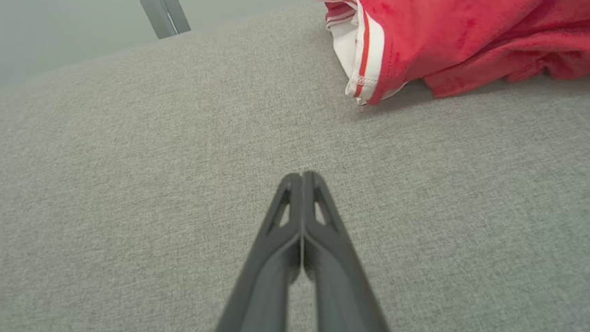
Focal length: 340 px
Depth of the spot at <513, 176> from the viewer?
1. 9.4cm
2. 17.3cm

2

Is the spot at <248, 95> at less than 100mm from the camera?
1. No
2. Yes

1

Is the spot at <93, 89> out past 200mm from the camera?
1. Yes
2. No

1

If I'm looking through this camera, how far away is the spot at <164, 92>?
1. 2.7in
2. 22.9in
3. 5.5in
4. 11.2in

4

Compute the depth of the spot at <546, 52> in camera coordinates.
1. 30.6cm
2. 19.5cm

2

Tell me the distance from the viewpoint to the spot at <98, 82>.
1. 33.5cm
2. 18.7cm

1

